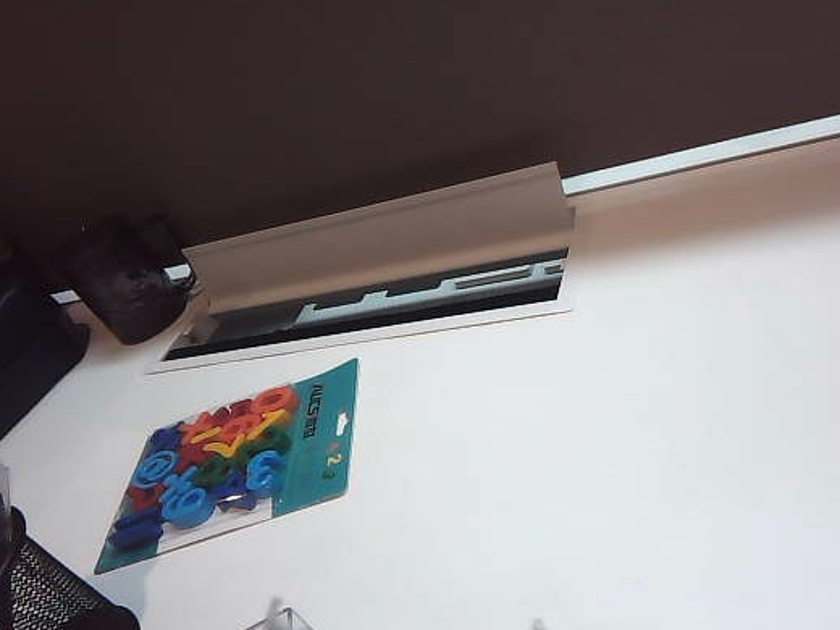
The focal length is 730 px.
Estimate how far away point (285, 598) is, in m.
0.39
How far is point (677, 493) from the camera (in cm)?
35.2
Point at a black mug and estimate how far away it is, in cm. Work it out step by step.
Pixel: (113, 262)
Edge pixels: (89, 308), (174, 236)
Size in pixels = √((174 - 89)² + (308 - 236)²) = 111 px
Physical size ≈ 10.1 cm
Distance from the camera = focal length × physical size / size in pixels = 730 × 10.1 / 111 = 66.4 cm
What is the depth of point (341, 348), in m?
0.56
